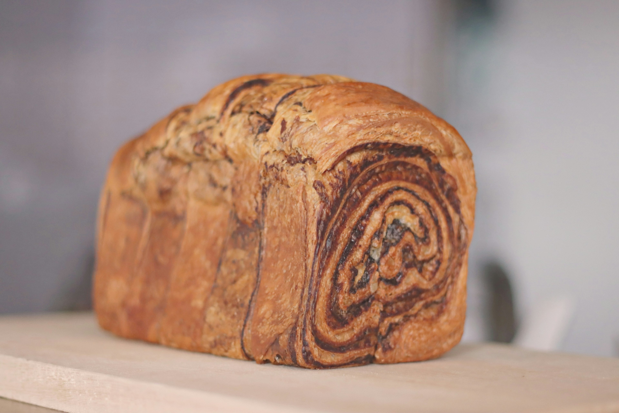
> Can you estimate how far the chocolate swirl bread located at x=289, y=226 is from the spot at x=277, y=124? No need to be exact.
approx. 5 centimeters
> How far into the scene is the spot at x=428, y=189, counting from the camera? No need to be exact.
approx. 52 centimeters
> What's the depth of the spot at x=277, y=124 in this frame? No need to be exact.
approx. 51 centimeters
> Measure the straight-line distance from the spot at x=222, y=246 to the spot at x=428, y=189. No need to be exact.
approx. 11 centimeters
